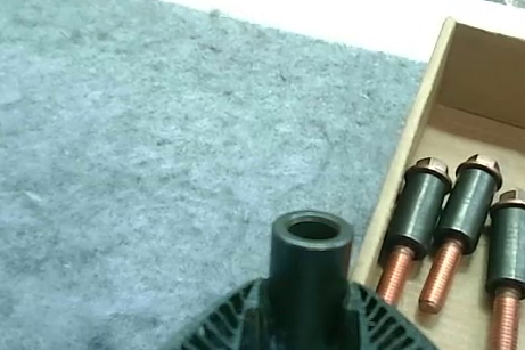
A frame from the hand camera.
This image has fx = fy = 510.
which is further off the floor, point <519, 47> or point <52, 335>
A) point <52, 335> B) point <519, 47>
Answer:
B
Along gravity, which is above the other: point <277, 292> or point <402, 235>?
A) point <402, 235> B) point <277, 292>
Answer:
B
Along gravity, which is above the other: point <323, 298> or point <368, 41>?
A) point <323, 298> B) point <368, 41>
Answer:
A
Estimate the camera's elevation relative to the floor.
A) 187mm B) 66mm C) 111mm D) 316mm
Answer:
A
